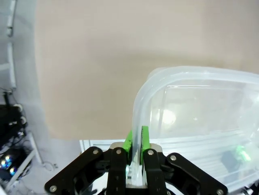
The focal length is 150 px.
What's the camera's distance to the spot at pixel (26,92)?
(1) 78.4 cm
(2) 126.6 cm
2
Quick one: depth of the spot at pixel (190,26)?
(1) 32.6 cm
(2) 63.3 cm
1
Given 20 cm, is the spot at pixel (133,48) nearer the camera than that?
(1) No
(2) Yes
1
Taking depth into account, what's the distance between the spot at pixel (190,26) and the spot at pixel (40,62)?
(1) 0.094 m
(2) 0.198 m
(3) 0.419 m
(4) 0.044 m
3
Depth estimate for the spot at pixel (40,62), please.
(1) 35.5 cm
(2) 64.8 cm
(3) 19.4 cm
1
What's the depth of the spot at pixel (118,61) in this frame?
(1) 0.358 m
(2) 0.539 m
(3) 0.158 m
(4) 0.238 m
1
